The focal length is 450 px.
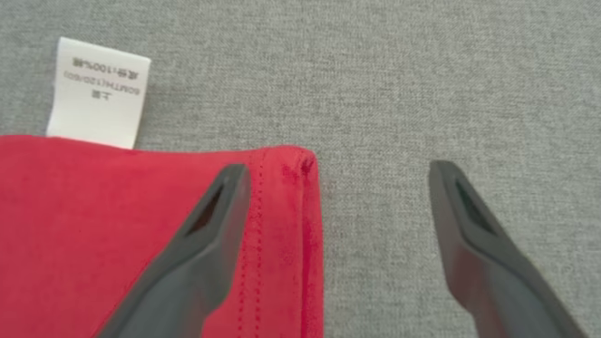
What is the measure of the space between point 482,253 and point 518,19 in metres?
0.140

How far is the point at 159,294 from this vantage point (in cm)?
7.3

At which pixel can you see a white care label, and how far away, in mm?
[98, 91], 142 mm

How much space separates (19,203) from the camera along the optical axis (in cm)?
14.0

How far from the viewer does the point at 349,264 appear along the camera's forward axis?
139 millimetres

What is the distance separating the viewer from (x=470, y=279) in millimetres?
81

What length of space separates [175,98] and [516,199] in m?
0.122

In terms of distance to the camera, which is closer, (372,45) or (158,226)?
(158,226)

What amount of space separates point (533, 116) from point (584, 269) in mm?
56

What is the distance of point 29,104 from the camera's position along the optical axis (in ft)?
0.514

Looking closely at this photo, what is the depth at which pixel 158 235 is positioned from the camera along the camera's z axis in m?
0.138

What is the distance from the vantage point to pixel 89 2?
17.6 centimetres

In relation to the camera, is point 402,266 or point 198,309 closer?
point 198,309

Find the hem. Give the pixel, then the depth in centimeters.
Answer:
(285, 287), 13.2 centimeters

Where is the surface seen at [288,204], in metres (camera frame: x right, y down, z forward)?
(-0.004, 0.011, 0.140)

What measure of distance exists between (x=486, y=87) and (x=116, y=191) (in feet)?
0.443

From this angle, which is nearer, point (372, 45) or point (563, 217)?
point (563, 217)

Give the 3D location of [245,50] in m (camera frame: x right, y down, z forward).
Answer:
(-0.021, -0.045, 0.168)

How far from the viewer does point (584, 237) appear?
0.472 feet
